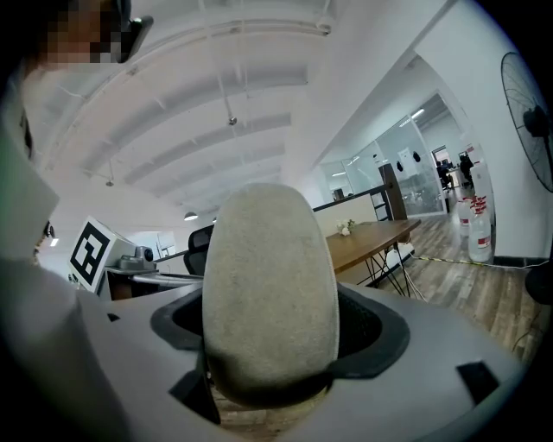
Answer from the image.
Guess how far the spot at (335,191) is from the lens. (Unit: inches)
108.8 in
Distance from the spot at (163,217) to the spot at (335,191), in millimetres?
5764 mm
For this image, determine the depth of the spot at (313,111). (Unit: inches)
88.5 in
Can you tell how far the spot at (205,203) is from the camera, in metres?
5.502 m
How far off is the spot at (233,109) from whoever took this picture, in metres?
2.283 m
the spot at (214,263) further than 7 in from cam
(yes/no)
no
